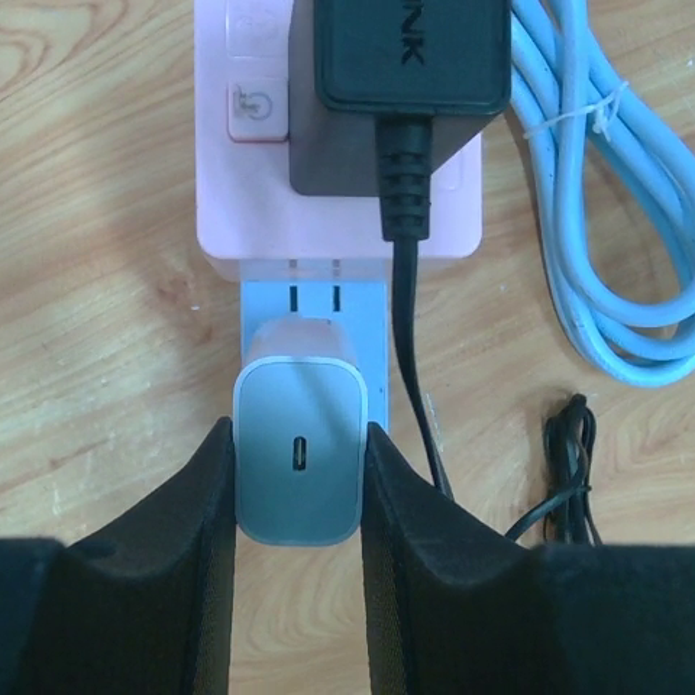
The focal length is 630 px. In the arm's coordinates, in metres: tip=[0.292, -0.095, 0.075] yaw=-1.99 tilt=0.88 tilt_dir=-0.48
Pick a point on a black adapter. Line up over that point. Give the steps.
Black adapter: at (394, 58)
Where the gripper would land: (306, 431)
Error right in the picture: about 0.006 m
Error up in the picture: about 0.055 m
Picture right, in the arm's axes = (cos(yaw), sin(yaw)) = (cos(-1.99), sin(-1.99)) = (-0.407, -0.913)
Picture up, in the arm's axes = (-sin(yaw), cos(yaw)) = (0.913, -0.407)
Move = error right * picture right + error up * picture up = 0.006 * (-0.407, -0.913) + 0.055 * (0.913, -0.407) = (0.048, -0.028) m
New position = tip + move = (0.292, -0.095) + (0.048, -0.028) = (0.340, -0.123) m
Length of the move = sqrt(0.048^2 + (-0.028)^2) = 0.056 m
Lined up to begin with (within 0.02 m)? 0.056 >= 0.02, so no
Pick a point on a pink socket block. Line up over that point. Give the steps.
Pink socket block: at (278, 235)
Where the gripper would land: (306, 431)
Error right in the picture: about -0.008 m
Error up in the picture: about 0.042 m
Picture right, in the arm's axes = (cos(yaw), sin(yaw)) = (cos(-1.99), sin(-1.99)) = (-0.407, -0.913)
Picture up, in the arm's axes = (-sin(yaw), cos(yaw)) = (0.913, -0.407)
Move = error right * picture right + error up * picture up = -0.008 * (-0.407, -0.913) + 0.042 * (0.913, -0.407) = (0.042, -0.010) m
New position = tip + move = (0.292, -0.095) + (0.042, -0.010) = (0.334, -0.105) m
Length of the move = sqrt(0.042^2 + (-0.010)^2) = 0.043 m
Lined up to begin with (within 0.02 m)? 0.043 >= 0.02, so no
